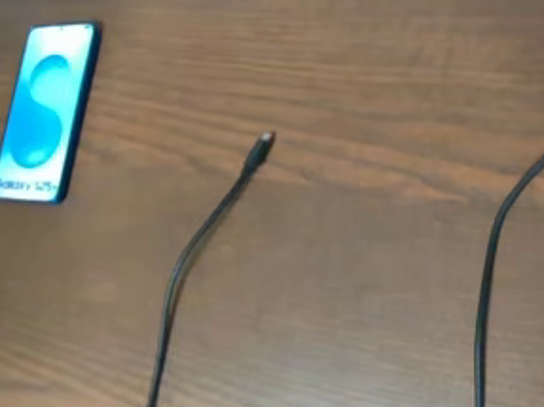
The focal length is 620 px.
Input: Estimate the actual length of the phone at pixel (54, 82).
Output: 15.3 centimetres.
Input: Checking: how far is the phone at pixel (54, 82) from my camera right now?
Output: 51.0 centimetres.
